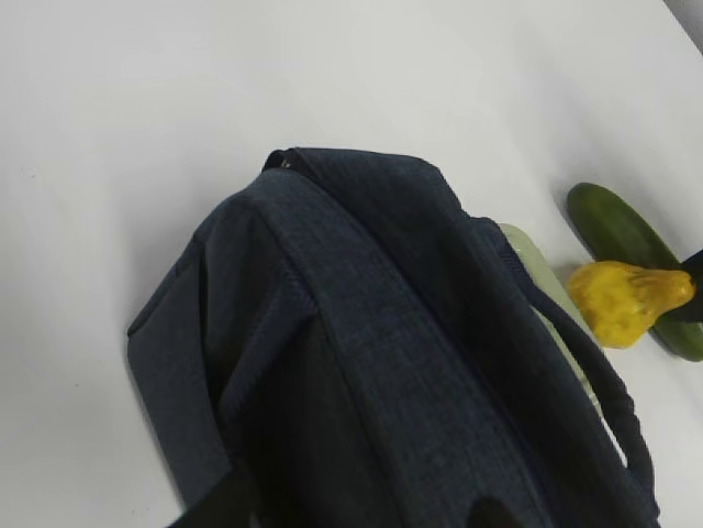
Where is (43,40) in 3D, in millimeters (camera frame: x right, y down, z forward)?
(-213, -142, 376)

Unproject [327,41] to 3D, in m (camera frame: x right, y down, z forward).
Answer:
(-0.021, -0.176, 0.466)

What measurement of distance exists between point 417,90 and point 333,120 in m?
0.09

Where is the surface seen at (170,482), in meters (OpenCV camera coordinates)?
(-0.100, 0.130, 0.301)

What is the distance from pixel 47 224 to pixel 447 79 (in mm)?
350

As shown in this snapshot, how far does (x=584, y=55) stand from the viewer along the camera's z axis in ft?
1.93

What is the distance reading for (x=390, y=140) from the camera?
0.45 m

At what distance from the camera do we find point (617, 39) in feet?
2.04

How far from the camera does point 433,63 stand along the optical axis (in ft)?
1.64

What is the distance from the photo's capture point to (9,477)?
277 mm

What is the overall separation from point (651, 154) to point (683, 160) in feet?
0.14

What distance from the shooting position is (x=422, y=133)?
18.19 inches

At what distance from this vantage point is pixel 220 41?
16.81 inches

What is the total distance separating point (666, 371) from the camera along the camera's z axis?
0.45 metres

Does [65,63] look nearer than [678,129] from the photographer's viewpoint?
Yes

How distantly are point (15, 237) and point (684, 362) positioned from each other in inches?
20.10

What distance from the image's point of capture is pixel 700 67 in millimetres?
656

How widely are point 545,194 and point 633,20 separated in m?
0.32

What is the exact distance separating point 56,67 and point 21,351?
0.19m

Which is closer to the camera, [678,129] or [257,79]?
[257,79]
